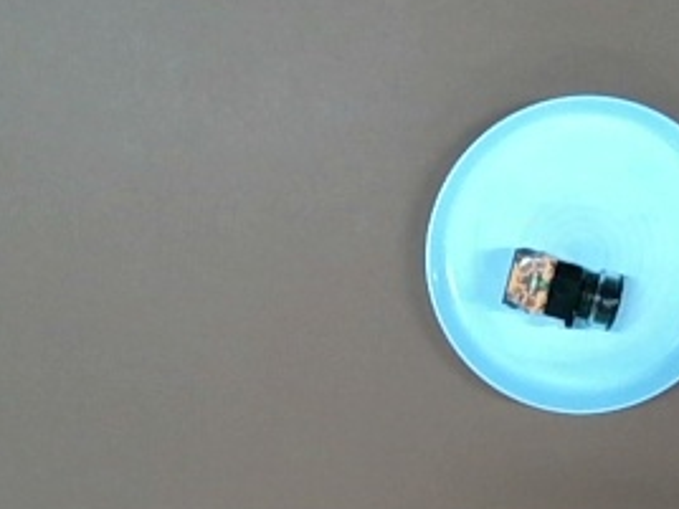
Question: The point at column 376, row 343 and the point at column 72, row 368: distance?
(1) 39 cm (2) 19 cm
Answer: (2) 19 cm

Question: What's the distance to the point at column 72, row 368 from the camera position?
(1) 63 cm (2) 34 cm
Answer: (1) 63 cm

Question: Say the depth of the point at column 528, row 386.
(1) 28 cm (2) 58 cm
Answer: (2) 58 cm

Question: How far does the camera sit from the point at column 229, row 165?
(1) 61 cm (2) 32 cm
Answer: (1) 61 cm

